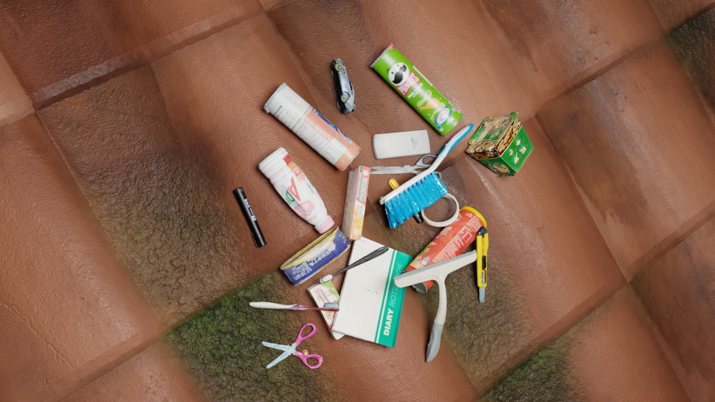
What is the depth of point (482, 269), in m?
1.160
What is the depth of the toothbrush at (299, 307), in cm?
105.1
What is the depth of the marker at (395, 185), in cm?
116.7
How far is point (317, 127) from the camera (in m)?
1.057
